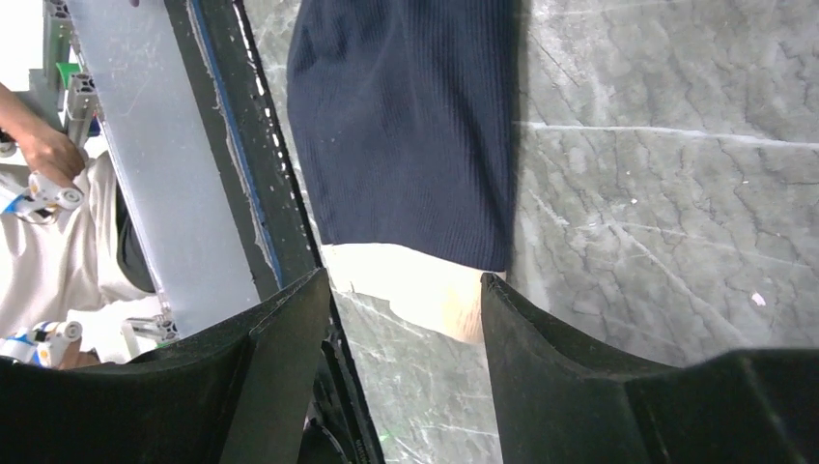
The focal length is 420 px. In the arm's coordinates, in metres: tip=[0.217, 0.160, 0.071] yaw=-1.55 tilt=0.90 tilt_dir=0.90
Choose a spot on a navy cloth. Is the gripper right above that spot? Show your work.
Navy cloth: pixel (402, 65)
Spot straight below the gripper: (490, 242)
Gap right in the picture ≈ -0.052 m
Gap up in the picture ≈ 0.074 m
Picture right, in the arm's axes = (cos(yaw), sin(yaw)) = (cos(-1.55), sin(-1.55)) = (0.021, -1.000)
Picture up, in the arm's axes = (-sin(yaw), cos(yaw)) = (1.000, 0.021)
Move = gap right × picture right + gap up × picture up = -0.052 × (0.021, -1.000) + 0.074 × (1.000, 0.021) = (0.073, 0.054) m
Goal = tip + move = (0.217, 0.160) + (0.073, 0.054) = (0.290, 0.214) m
Length of the move = √(0.073² + 0.054²) = 0.091 m
Lined up (within 0.02 m)? 0.091 ≥ 0.02, so no
